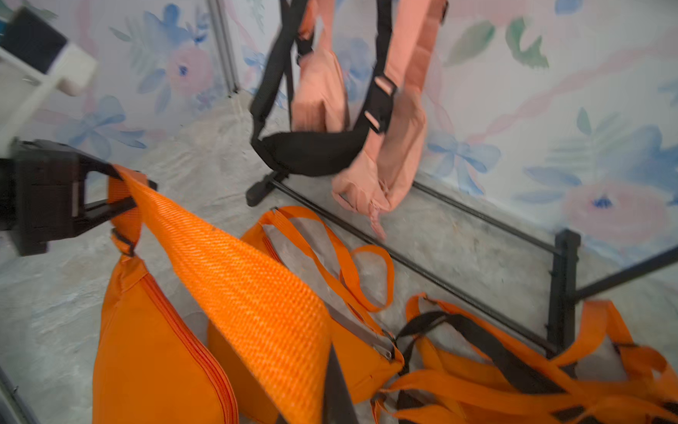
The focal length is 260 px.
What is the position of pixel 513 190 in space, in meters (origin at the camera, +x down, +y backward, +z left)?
(-0.043, -0.578, -0.372)

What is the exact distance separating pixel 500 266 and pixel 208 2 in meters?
0.895

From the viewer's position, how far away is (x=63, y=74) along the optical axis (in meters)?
0.172

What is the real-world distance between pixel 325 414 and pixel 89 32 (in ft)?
2.411

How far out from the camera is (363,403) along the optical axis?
0.358 meters

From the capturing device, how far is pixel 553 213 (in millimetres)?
565

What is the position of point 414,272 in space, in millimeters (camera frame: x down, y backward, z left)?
(106, -499, -140)

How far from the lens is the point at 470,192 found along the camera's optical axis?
2.070ft

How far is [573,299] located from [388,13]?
51.7 centimetres

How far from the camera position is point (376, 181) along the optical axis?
1.398 feet

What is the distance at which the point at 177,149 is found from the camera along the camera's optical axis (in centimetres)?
61.5

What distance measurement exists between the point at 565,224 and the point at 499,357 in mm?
360

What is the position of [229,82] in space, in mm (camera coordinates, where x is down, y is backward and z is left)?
(-383, -788, 350)

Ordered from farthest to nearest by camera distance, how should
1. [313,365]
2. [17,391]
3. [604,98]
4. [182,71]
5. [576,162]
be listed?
[182,71] → [576,162] → [604,98] → [17,391] → [313,365]

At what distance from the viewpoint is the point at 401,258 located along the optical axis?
0.506 m

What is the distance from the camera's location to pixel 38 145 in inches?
6.65

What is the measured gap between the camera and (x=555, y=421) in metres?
0.344

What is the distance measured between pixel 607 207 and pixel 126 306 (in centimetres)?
76.4

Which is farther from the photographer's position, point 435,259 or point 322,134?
point 435,259

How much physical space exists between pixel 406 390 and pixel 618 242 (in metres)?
0.509

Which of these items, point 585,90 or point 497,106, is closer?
point 585,90

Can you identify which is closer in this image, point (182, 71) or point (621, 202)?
point (621, 202)

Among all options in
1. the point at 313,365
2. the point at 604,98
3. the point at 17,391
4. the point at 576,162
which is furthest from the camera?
the point at 576,162
